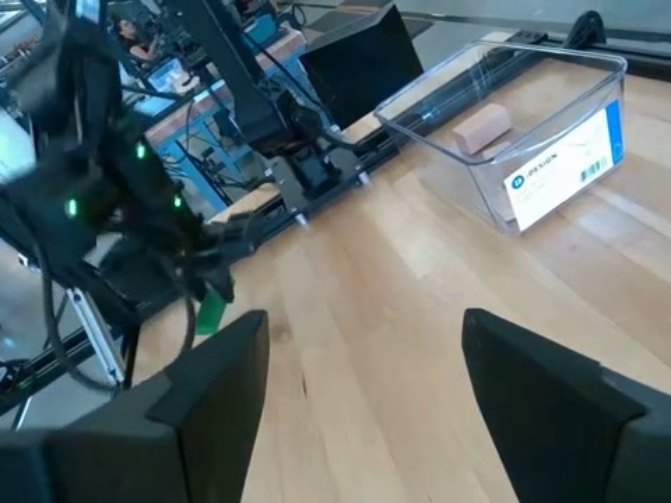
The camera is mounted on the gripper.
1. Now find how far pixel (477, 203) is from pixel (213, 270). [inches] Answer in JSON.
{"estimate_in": 10.1}
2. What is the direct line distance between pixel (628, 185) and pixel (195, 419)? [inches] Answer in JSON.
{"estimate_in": 17.5}
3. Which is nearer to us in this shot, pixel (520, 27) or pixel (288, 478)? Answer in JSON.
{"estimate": "pixel (288, 478)"}
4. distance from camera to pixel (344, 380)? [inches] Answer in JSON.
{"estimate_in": 15.8}
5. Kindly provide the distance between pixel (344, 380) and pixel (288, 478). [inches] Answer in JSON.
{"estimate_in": 3.6}
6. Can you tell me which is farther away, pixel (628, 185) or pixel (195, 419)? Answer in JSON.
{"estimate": "pixel (628, 185)"}
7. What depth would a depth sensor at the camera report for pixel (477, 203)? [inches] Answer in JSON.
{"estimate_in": 16.7}
